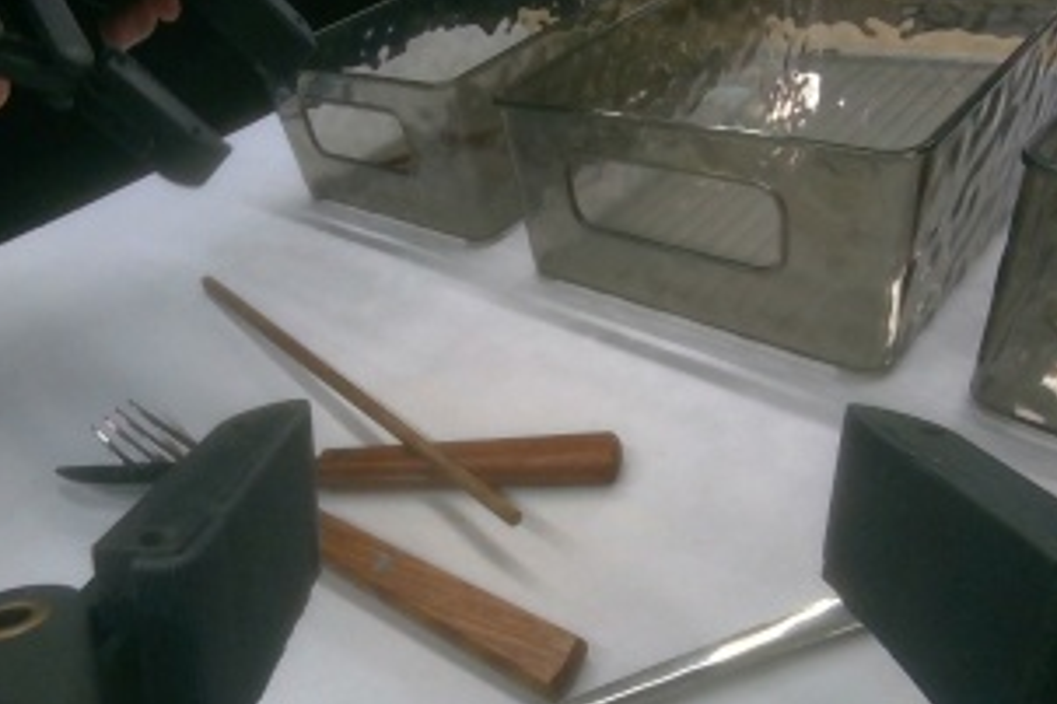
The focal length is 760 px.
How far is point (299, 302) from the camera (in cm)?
35.2
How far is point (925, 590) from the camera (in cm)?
8.0
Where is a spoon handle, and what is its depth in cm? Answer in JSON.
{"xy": [820, 621], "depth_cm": 18.3}
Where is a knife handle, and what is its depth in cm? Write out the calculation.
Pixel: (523, 646)
Edges: (431, 628), (456, 578)
Apparent span = √((456 - 431)² + (628 - 578)²) = 56 px
Real span ≈ 1.4 cm
Depth = focal length × real span / apparent span = 760 × 1.4 / 56 = 19.0 cm
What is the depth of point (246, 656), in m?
0.075
